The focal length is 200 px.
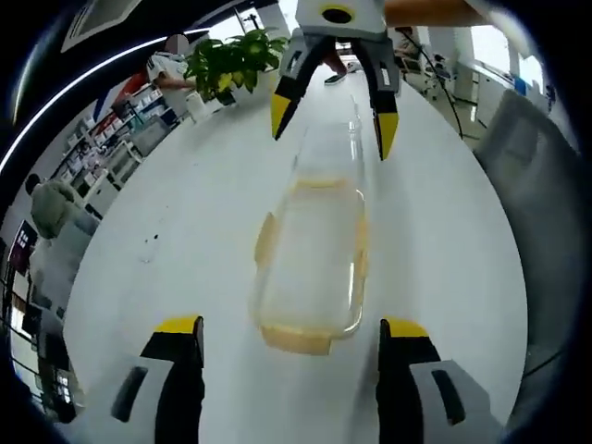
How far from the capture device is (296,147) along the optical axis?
337mm

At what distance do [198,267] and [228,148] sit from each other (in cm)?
30.5

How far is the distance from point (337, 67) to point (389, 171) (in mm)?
160

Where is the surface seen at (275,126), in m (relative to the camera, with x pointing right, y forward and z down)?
(-0.018, 0.181, -0.105)

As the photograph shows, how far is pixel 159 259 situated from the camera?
0.892ft

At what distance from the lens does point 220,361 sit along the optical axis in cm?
16.1

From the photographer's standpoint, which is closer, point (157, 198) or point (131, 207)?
point (157, 198)

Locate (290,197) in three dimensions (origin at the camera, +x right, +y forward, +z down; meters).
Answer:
(-0.002, 0.264, -0.043)

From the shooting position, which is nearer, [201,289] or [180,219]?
[201,289]

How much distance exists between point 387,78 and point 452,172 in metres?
0.188

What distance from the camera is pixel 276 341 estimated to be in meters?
0.163

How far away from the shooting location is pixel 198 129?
2.088ft

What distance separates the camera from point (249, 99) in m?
0.580

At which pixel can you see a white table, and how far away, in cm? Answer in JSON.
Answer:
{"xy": [185, 231], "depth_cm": 28.9}

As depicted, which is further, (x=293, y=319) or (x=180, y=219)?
(x=180, y=219)

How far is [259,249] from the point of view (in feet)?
0.751

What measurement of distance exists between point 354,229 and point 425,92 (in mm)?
3494

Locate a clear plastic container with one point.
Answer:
(310,264)

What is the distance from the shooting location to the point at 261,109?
53.7cm
